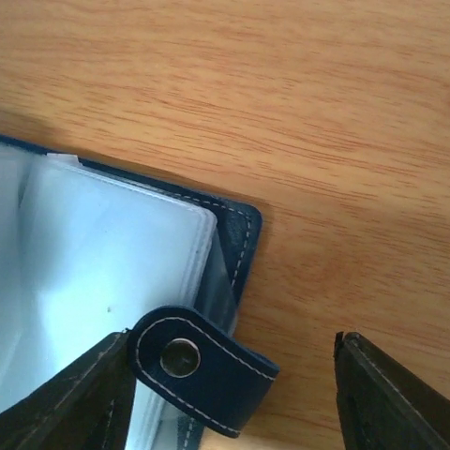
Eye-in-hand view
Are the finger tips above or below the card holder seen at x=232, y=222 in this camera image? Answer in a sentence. The finger tips appear below the card holder seen at x=232, y=222 in the camera image.
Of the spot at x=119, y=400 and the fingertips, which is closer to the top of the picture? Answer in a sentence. The fingertips are nearer the top of the picture than the spot at x=119, y=400.
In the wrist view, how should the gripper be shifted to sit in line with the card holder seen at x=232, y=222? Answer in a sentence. Shift 0.1 cm to the left and 2.5 cm up.
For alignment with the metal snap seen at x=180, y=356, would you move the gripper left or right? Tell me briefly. Looks like left.
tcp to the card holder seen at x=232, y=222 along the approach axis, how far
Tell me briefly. Approx. 2.7 cm.
